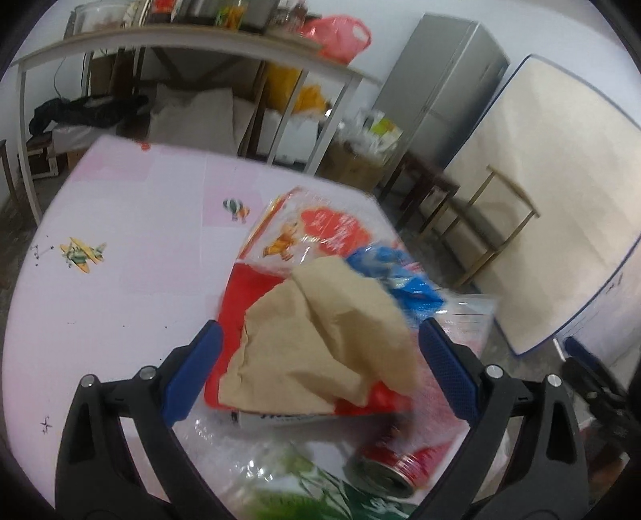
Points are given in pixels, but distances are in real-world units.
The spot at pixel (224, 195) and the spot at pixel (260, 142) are 118.6 cm apart.
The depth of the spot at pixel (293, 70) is 120.4 cm.
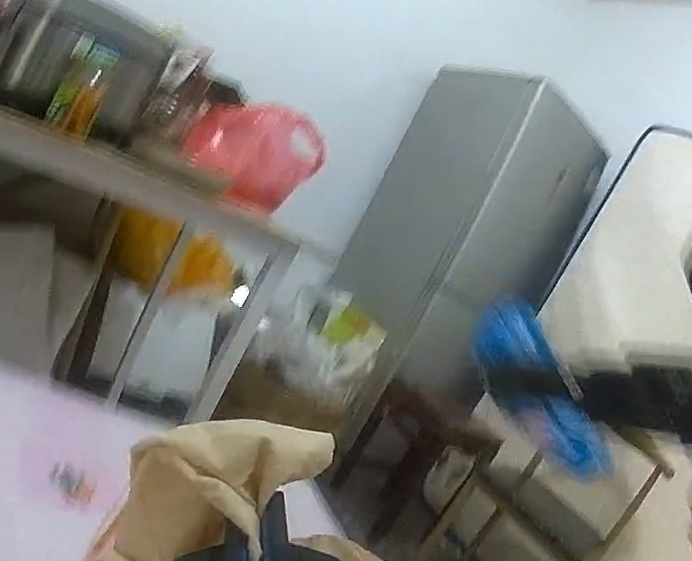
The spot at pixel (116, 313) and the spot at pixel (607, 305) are 167.1 cm apart.
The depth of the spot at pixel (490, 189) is 191.9 cm.
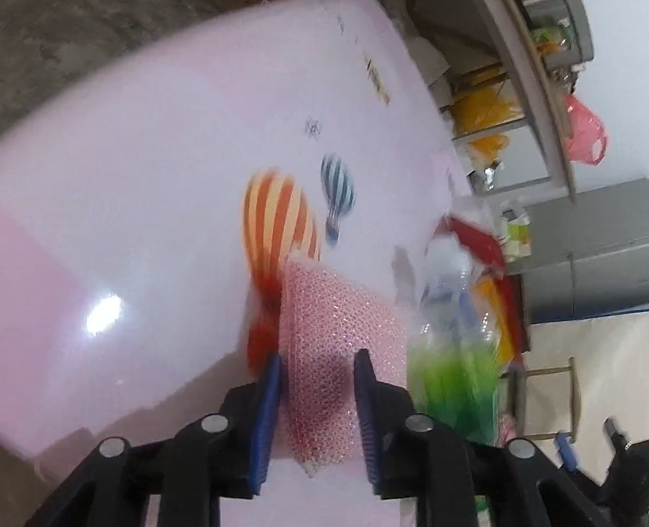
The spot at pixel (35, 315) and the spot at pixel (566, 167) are 98.0 cm apart.
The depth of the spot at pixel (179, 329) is 11.3 cm.
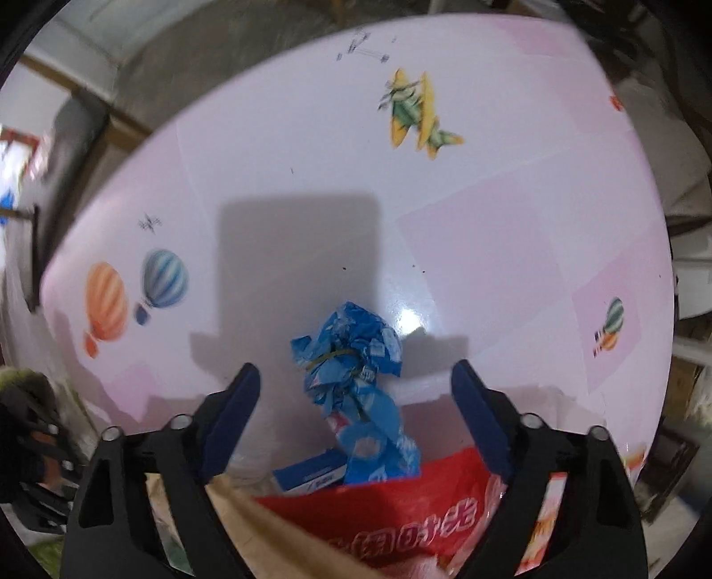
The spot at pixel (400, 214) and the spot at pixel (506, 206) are 7.5 cm apart.
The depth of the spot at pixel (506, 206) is 15.9 cm.
